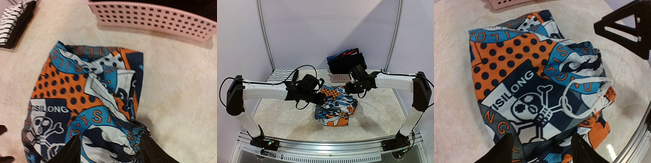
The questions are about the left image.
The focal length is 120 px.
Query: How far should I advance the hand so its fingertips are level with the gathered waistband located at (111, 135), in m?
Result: 0.056m.
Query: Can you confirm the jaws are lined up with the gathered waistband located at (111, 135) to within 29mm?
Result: no
